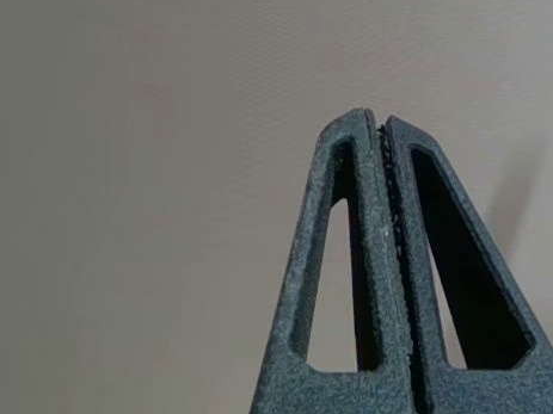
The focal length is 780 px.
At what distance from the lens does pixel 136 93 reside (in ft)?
1.677

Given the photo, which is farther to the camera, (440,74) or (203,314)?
(203,314)

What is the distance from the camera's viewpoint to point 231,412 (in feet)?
2.322

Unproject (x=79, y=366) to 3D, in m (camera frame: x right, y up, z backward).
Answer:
(-0.166, -0.135, -0.669)

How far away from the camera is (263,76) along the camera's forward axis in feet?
1.652

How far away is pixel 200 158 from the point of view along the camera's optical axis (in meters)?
0.541

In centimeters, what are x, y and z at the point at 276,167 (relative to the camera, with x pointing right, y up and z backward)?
(0.0, 2.8, -54.7)

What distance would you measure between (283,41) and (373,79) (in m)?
0.065

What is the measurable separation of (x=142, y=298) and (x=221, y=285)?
0.064m

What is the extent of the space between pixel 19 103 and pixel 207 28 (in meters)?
0.137

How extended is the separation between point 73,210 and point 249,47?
183mm

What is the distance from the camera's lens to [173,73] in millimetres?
502

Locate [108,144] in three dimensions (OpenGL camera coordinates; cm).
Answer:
(-11.5, 4.3, -53.6)

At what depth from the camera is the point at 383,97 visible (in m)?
0.514

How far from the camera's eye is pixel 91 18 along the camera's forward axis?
0.479 meters

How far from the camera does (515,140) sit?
53.5 cm

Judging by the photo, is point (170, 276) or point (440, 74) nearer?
point (440, 74)

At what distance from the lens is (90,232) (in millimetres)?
581
